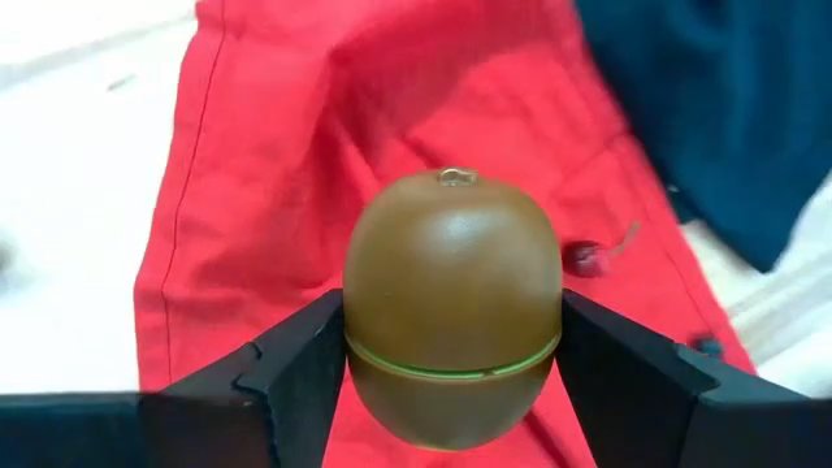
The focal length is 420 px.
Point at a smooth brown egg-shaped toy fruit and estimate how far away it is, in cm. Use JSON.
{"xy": [451, 271], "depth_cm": 7.9}
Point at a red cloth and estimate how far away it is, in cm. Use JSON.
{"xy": [345, 92], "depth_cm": 18.4}
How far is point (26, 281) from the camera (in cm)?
18.3
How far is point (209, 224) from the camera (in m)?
0.180
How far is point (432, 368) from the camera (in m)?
0.082
